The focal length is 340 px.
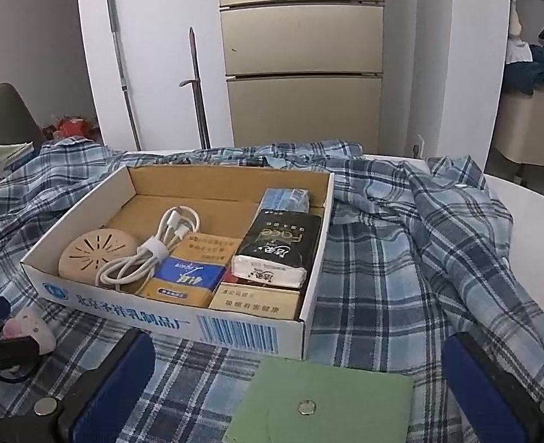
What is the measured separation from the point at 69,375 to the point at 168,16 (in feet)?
5.467

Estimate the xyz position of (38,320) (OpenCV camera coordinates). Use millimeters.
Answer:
(-179, 72, 210)

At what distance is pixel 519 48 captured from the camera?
0.918m

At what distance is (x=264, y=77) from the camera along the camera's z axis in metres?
1.071

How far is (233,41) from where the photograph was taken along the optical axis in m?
1.012

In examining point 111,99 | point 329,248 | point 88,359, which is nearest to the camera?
point 88,359

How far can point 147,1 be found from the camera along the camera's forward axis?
1.354 metres

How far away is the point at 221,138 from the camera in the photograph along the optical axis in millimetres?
1743

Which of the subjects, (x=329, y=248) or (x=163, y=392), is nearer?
(x=163, y=392)

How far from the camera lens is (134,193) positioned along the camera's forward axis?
38.6cm

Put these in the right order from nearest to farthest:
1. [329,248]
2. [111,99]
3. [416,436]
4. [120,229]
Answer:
1. [416,436]
2. [329,248]
3. [120,229]
4. [111,99]

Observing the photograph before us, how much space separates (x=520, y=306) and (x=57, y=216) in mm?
480

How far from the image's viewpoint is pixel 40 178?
424 mm

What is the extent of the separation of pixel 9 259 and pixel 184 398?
26.9 cm

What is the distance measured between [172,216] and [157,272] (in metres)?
0.059

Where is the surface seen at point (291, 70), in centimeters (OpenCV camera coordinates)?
(5.7, -49.4, 104.6)

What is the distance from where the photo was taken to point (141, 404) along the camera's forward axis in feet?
0.588

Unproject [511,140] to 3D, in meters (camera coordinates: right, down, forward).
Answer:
(0.977, -0.346, 1.137)

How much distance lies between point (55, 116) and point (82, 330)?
332.2 cm

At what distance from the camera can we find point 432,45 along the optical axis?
1.135 m

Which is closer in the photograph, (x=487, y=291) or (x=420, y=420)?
(x=420, y=420)

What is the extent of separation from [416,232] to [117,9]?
1.803m

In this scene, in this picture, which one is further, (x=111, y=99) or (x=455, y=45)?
(x=111, y=99)
